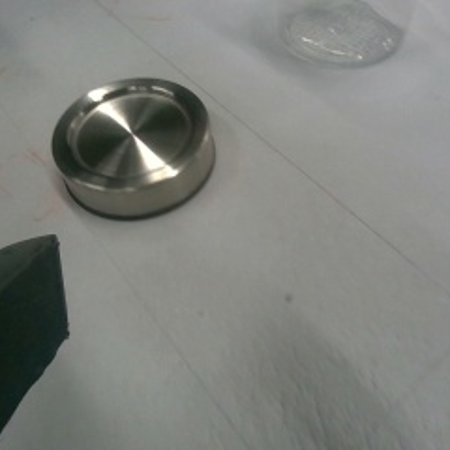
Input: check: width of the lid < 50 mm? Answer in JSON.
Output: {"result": false}
